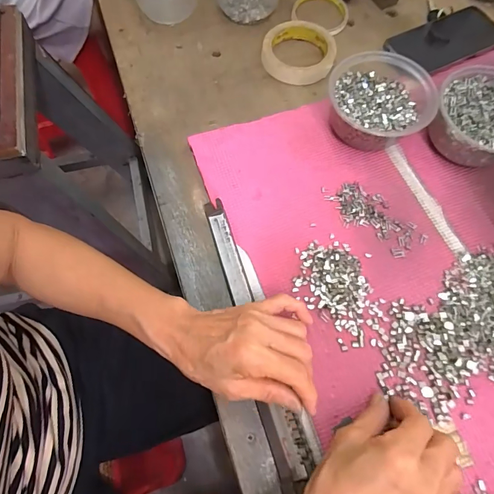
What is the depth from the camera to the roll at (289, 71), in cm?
50.4
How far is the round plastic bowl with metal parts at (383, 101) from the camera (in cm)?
43.0
